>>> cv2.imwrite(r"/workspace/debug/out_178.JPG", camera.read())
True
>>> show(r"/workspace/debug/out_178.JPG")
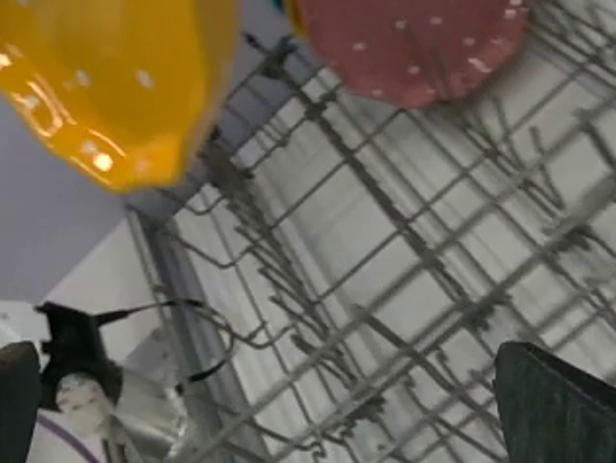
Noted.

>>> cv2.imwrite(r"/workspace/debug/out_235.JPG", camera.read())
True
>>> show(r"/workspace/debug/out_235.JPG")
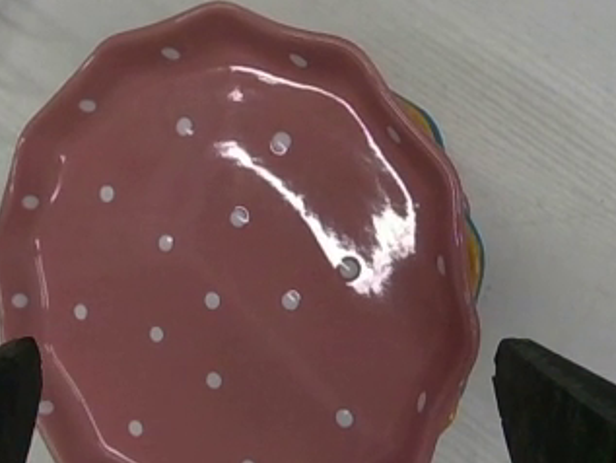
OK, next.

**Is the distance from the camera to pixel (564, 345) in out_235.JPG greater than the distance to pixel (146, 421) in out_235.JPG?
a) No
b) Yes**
b

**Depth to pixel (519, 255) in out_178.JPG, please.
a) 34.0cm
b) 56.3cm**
b

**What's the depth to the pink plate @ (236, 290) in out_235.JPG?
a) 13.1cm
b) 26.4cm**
b

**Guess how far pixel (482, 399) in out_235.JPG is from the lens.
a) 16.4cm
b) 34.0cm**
b

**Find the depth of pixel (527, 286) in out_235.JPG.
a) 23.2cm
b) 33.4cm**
b

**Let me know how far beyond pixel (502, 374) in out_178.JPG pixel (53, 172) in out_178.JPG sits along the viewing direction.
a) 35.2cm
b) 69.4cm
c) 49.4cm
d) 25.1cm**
b

